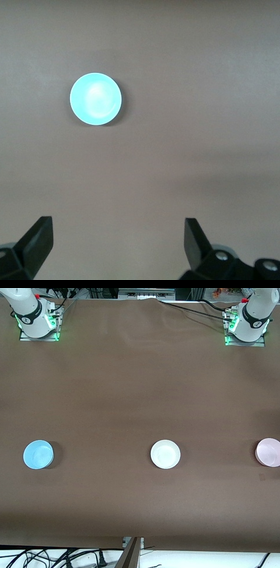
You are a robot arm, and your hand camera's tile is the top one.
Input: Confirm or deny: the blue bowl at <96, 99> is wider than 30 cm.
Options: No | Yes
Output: No
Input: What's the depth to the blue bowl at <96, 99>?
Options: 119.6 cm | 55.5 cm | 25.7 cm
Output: 55.5 cm
